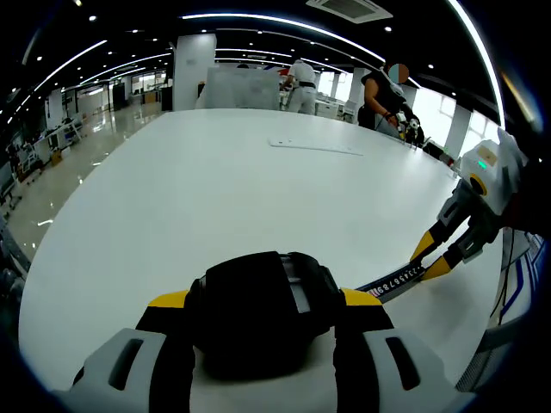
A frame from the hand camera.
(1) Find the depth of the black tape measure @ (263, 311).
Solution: 2.5 inches.
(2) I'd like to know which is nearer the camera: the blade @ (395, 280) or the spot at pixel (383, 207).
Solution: The blade @ (395, 280).
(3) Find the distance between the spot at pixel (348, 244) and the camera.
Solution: 8.4 inches.
